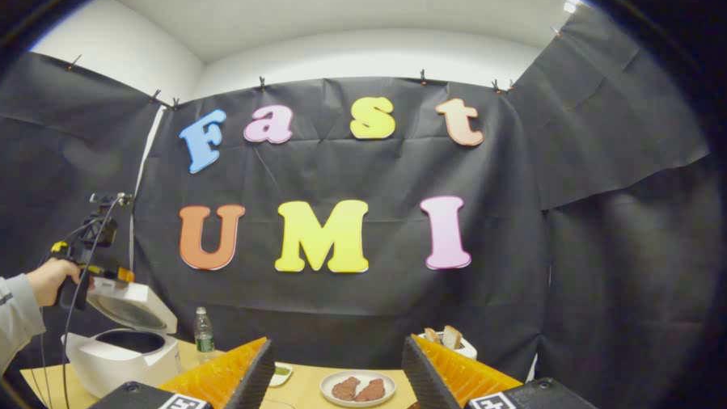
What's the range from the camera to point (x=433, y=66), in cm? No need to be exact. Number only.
135
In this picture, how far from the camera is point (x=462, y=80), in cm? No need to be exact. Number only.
127
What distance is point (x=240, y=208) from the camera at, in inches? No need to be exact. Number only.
38
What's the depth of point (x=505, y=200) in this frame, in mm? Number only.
952
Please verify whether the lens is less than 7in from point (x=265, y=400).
no
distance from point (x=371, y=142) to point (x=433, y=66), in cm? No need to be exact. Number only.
85
